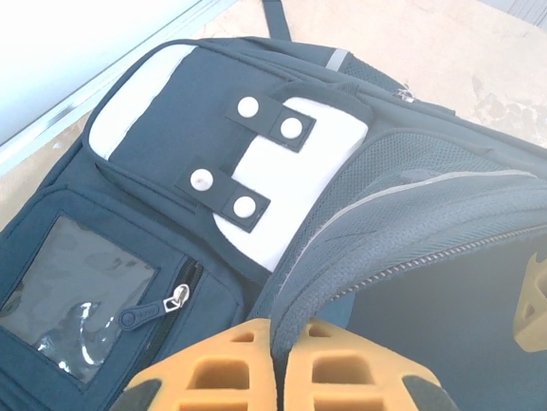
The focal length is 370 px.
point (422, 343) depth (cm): 22
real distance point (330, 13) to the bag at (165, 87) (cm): 30
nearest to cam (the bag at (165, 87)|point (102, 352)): point (102, 352)
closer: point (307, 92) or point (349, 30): point (307, 92)
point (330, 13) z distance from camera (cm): 48
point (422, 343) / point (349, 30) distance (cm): 39
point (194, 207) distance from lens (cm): 22
